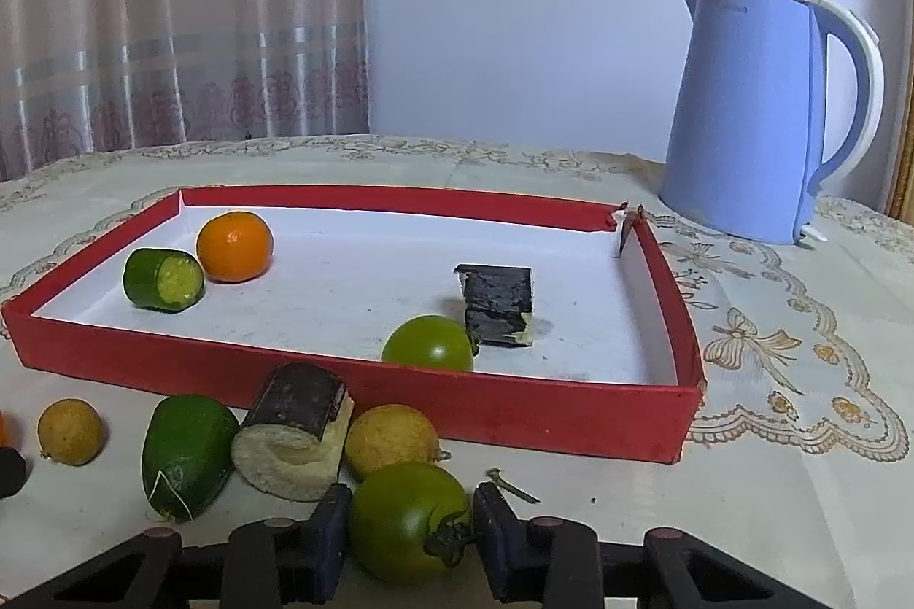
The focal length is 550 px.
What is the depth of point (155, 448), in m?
0.16
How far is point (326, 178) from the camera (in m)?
0.49
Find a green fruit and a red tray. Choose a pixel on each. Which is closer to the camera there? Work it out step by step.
Green fruit: at (411, 511), depth ≈ 13.8 cm
Red tray: at (346, 284), depth ≈ 29.9 cm
Depths: 13.8 < 29.9
Closer: green fruit
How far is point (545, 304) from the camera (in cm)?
28.1
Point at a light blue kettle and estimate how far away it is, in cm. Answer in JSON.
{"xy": [743, 168], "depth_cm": 37.6}
